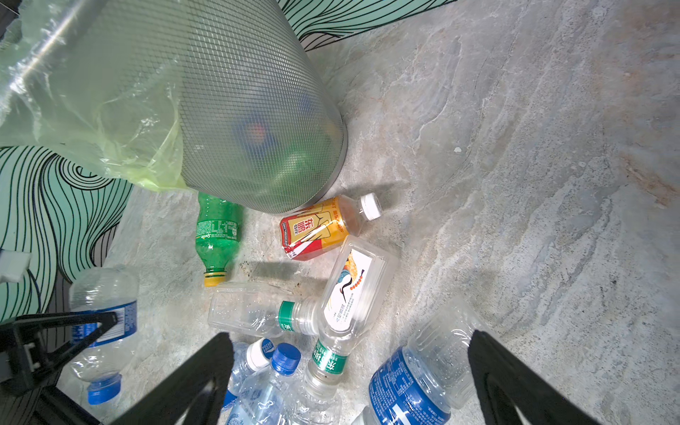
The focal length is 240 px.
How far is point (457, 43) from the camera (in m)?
0.355
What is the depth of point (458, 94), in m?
0.330
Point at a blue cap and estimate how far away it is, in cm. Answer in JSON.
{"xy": [287, 355], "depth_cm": 28.0}
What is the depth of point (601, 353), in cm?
20.4
